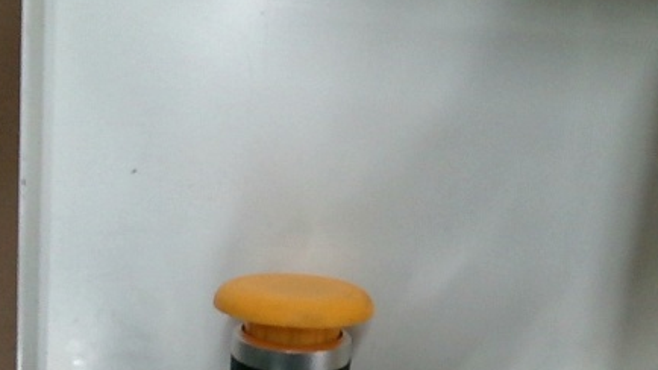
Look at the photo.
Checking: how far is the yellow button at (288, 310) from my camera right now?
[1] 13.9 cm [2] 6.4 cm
[1] 13.9 cm
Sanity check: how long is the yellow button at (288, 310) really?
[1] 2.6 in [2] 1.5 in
[2] 1.5 in
